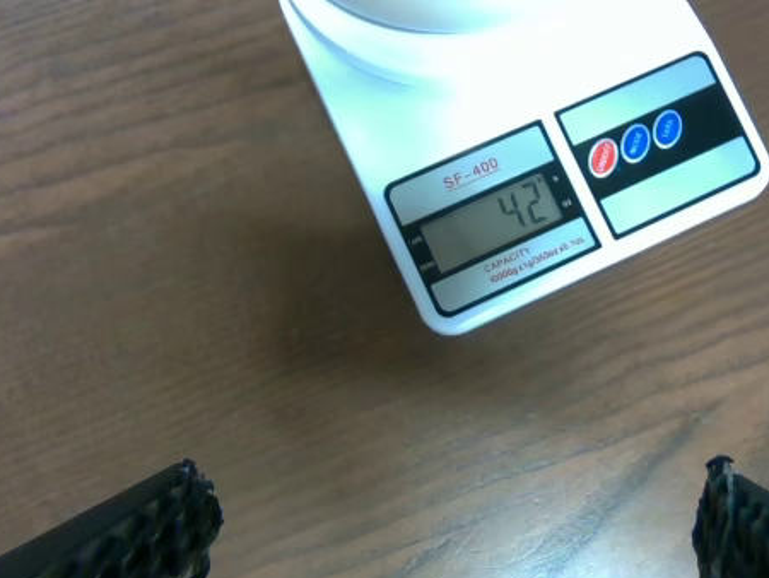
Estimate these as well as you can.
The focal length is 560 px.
Question: longest dimension the display at column 515, row 212
In inches, please. A rough figure will do. Just the number.
Answer: 2

Question: How far into the scene is the scale at column 542, row 120, counting from the camera (inches)? A rough figure will do. Just the number.
Answer: 9

Question: So how far away from us is the display at column 515, row 212 in this picture (inches)? A rough figure will do. Just the number.
Answer: 8

Question: Would a ruler show the display at column 515, row 212 as wider than 1.6 inches? True or false?
Answer: false

